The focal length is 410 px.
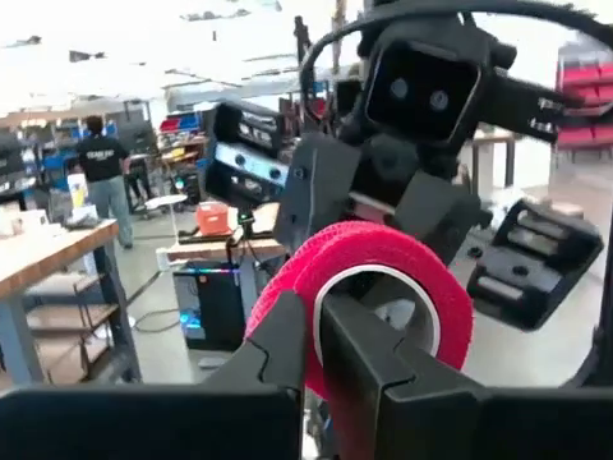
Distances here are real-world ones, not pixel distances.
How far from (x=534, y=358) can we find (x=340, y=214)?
272.2cm

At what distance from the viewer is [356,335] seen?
0.076 m

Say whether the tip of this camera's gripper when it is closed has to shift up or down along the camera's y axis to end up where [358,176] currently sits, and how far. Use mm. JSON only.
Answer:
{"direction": "up", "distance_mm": 46}

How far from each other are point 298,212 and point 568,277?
0.130m

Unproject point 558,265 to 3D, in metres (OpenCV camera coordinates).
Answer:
(0.116, 0.016, 0.200)

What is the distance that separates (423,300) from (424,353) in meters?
0.035

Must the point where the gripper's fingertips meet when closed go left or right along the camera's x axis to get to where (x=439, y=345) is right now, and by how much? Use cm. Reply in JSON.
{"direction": "right", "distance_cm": 3.1}

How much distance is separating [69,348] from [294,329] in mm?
1790

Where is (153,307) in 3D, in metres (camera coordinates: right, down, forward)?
(-1.251, 0.631, 3.288)

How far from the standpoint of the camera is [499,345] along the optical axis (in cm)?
260.7

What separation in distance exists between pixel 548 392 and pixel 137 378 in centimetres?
209.9

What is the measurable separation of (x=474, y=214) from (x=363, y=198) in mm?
49

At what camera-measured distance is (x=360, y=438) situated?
0.231ft

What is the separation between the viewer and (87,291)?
1637mm

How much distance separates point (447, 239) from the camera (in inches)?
7.35

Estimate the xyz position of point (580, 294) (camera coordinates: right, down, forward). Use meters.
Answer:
(2.060, 0.487, 3.260)

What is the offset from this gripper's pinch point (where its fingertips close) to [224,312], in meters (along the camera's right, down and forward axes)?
(-0.483, 0.458, 2.261)

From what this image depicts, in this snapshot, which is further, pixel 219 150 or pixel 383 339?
pixel 219 150

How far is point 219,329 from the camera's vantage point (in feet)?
7.973

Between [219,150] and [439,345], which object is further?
[219,150]

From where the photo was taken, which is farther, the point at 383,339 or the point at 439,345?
the point at 439,345

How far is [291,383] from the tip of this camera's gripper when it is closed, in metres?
0.052

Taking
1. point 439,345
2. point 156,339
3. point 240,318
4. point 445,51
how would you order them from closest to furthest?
point 439,345
point 445,51
point 240,318
point 156,339

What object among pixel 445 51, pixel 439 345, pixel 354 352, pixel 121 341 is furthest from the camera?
pixel 121 341

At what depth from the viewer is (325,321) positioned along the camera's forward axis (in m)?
0.091

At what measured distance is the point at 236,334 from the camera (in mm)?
2385

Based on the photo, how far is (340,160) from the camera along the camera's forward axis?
0.640 ft
